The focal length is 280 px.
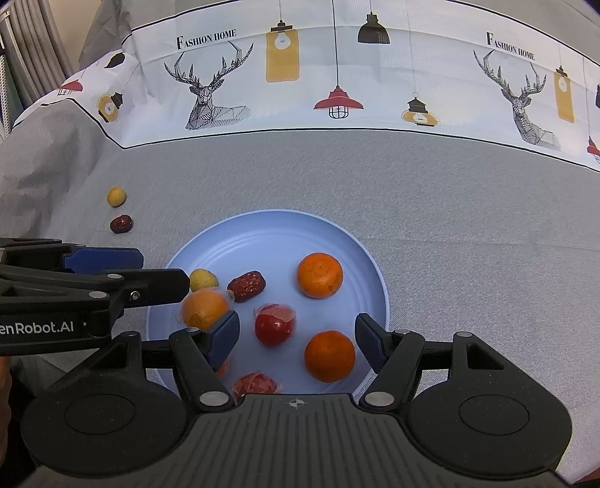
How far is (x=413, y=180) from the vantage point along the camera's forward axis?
31.7cm

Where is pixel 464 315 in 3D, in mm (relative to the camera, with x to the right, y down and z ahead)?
(147, 56, 212)

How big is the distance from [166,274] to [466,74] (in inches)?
22.13

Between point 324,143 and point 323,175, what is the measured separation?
0.227 ft

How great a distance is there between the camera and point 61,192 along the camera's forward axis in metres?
0.343

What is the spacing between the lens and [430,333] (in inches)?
8.20

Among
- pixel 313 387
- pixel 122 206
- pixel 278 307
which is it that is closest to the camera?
pixel 313 387

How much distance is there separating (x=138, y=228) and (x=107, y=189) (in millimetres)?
144

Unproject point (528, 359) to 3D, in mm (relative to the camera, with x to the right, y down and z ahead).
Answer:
(206, 96, 173)

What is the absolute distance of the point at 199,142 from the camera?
0.420m

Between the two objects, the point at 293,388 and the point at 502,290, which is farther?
the point at 502,290

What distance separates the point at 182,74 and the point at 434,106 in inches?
19.55

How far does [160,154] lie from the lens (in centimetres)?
41.7

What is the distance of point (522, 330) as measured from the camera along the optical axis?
0.191 meters

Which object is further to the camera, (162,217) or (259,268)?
(162,217)

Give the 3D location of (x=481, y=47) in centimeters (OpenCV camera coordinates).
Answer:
(35.1, -39.0, 34.0)

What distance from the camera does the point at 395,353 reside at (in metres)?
0.080

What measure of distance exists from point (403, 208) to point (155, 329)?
0.908 feet

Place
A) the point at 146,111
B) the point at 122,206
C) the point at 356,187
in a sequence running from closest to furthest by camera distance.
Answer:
the point at 356,187 < the point at 122,206 < the point at 146,111

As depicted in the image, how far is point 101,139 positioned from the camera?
1.327 feet

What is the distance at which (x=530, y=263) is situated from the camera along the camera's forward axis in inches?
8.97

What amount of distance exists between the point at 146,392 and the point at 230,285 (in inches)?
7.26
